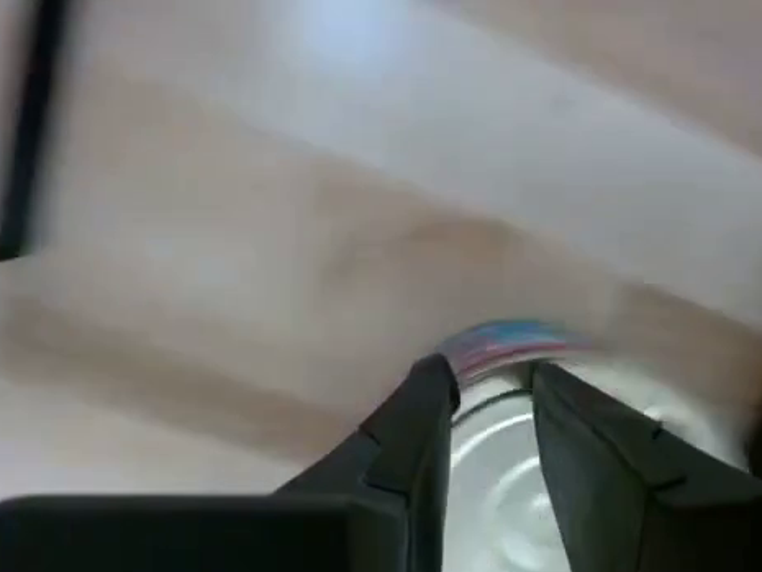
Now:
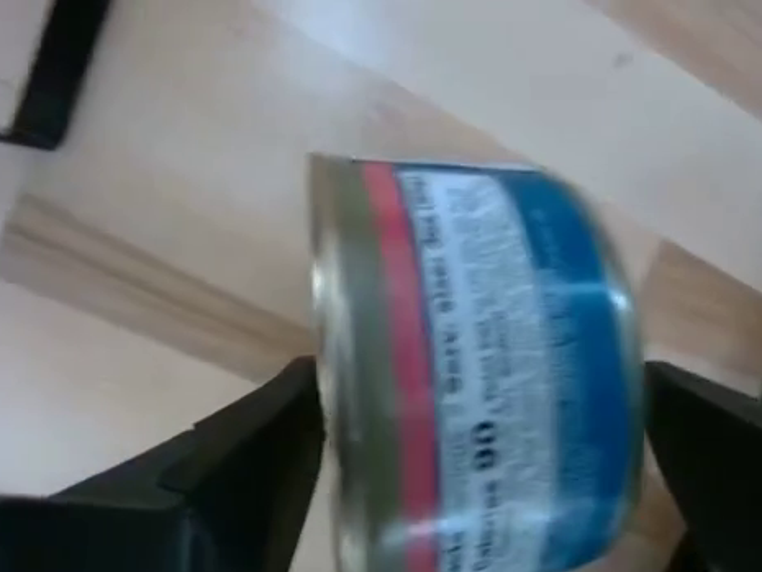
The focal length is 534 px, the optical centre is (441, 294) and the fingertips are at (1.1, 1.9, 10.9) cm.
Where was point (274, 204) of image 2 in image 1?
[252, 285]
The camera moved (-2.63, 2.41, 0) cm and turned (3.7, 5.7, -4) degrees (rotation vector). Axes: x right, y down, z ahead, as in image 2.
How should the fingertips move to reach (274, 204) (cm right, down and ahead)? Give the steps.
Same point in image 1: (252, 285)
Lens distortion: small
Corrected for the turn = (252, 285) rotated by (-3.7, -5.7, 4) degrees = (190, 304)
Shift in y = 304 - 204 = 100 px
Pixels from centre = 304 - 294 = 10 px
Depth = (focal length × move down - pixels from centre × move ahead) / shift = (534 × 2.41 - 10 × 0) / 100 = (1286.94 - 0) / 100 = 1286.94 / 100 = 12.9 cm
Right of the camera = (x - centre x) × depth / focal length = (274 - 441) × 12.9 / 534 = -4.0 cm
Down from the camera = (y - centre y) × depth / focal length = (204 - 294) × 12.9 / 534 = -2.2 cm
From the fingertips = (right, down, depth) - fingertips = (-4.0, -2.2, 12.9) - (1.1, 1.9, 10.9) = (-5.1, -4.1, 2.0) cm
Is that point where the fingertips would close? no
